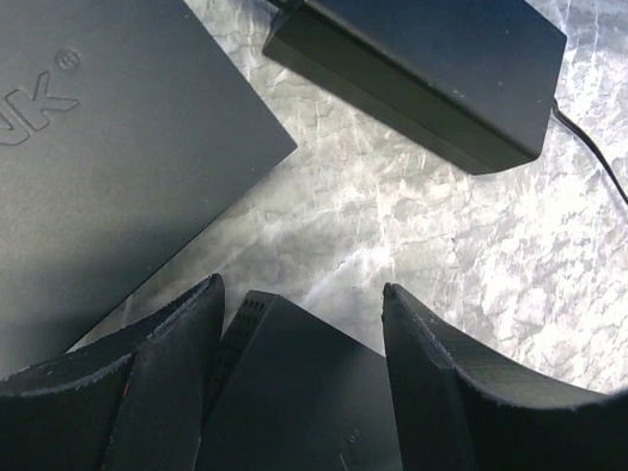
(1) Estimate the camera's range to the black brick-shaped adapter at (419, 43).
A) 15 cm B) 4 cm C) 7 cm
Solution: A
(2) whats closer to the camera the switch at (300, 401) or the spot at (46, 83)
A) the spot at (46, 83) B) the switch at (300, 401)
Solution: A
(3) How much distance separates the camera from the spot at (530, 165)?
A) 11 cm B) 5 cm C) 22 cm
Solution: C
